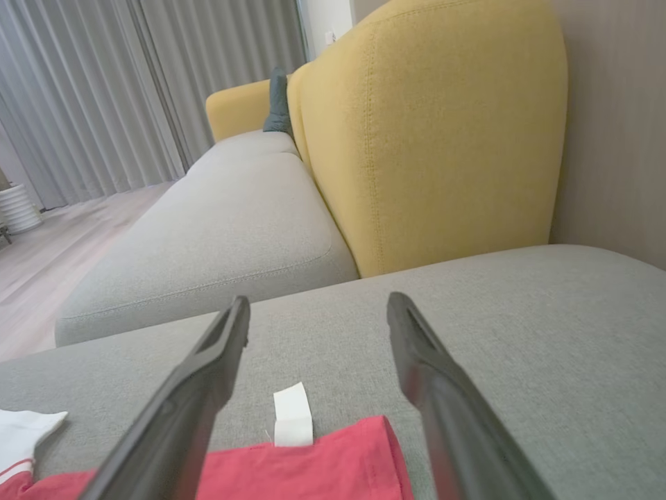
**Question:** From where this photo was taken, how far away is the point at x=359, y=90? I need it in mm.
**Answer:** 469

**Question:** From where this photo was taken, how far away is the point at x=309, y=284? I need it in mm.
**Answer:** 588

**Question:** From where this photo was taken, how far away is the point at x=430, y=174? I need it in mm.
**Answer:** 489

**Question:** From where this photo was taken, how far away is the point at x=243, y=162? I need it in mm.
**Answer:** 1394

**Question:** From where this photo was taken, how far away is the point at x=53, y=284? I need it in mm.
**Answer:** 1586

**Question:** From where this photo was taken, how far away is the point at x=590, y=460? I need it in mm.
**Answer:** 192

